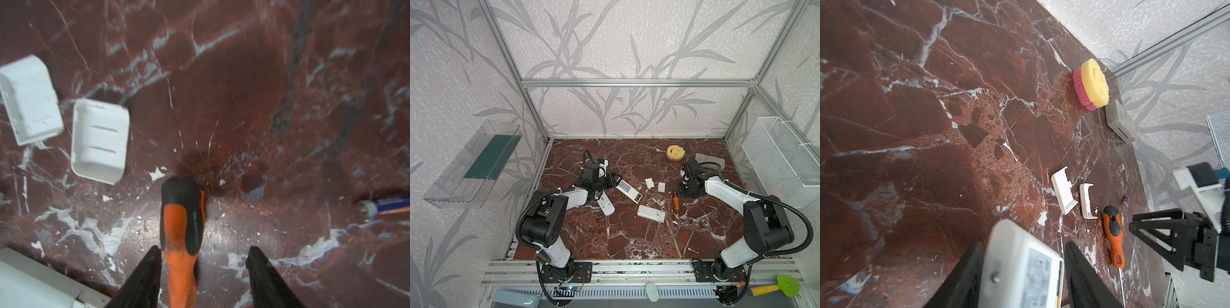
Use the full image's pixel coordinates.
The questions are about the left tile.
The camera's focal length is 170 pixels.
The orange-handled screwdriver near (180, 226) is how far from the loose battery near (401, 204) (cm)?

I get 14 cm.

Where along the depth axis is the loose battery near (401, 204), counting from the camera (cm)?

Maybe 11 cm.

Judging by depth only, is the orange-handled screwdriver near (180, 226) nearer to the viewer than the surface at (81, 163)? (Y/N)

Y.

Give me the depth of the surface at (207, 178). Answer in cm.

About 13 cm.

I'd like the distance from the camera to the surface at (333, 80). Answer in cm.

11 cm or so.

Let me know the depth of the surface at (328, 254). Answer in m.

Looks like 0.13 m.

